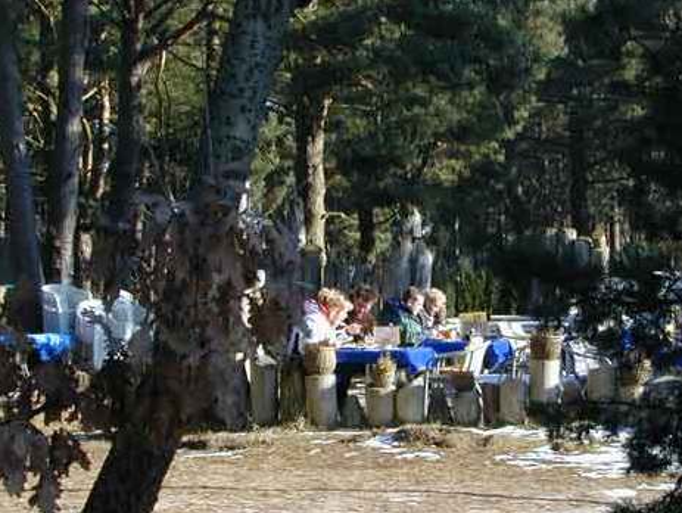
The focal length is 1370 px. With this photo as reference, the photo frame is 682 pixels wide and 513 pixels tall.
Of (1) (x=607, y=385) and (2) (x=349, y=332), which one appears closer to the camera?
(1) (x=607, y=385)

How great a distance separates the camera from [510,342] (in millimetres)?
17316

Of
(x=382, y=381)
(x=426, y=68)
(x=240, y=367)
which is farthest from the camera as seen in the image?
(x=426, y=68)

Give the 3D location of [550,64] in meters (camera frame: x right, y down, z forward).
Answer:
(3.78, -3.47, 24.80)

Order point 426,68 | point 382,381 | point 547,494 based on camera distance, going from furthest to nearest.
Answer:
point 426,68, point 382,381, point 547,494

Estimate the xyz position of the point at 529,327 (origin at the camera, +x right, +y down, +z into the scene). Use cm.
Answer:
(247, 94, 1796)

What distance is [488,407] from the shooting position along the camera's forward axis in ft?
47.2

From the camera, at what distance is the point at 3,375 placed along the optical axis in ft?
21.4

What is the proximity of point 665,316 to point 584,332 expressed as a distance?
415 mm

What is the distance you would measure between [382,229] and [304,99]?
1825 cm

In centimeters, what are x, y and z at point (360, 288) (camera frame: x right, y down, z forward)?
(24, 40, 1728)

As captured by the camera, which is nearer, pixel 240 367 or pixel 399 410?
pixel 240 367

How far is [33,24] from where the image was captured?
93.9 ft

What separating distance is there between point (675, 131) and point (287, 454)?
699 cm

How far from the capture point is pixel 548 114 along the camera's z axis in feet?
136

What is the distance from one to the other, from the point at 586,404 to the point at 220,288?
2.14 m

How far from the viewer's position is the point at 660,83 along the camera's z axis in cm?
694

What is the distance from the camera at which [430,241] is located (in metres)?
35.6

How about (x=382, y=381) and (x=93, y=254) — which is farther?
(x=382, y=381)

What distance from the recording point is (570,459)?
12.5 metres

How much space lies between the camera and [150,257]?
6063mm

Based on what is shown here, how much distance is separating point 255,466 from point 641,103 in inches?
249

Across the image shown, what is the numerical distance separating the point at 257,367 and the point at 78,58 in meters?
7.03
